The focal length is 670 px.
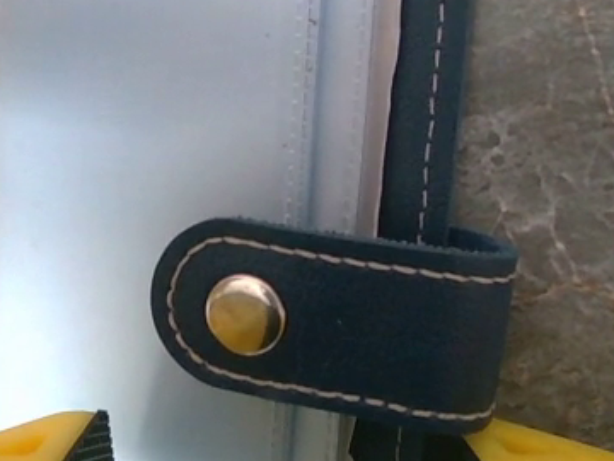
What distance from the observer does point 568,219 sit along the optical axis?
8.7 cm

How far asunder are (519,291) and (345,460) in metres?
0.03

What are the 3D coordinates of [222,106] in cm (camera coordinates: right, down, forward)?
(-1.1, -1.7, 8.9)

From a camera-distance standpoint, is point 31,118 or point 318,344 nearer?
point 318,344

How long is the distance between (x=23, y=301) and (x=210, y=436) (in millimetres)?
37

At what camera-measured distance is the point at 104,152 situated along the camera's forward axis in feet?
0.31

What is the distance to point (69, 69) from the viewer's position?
9.5 cm

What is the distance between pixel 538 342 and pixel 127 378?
0.06 m

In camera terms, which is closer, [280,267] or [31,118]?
[280,267]

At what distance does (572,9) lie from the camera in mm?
83

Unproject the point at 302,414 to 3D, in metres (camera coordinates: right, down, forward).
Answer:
(-0.001, 0.026, 0.095)

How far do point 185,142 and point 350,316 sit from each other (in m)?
0.03

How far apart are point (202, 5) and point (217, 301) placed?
39mm

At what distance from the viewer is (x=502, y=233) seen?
9.0cm

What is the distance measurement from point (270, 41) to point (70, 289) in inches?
1.95

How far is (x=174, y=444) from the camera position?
10.1cm

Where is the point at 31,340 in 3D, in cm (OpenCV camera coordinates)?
(-4.5, 1.8, 10.7)

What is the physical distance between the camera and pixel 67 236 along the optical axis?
0.330 feet

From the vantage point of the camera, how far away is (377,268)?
0.08m

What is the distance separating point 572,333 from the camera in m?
0.09

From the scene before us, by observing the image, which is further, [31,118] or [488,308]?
[31,118]
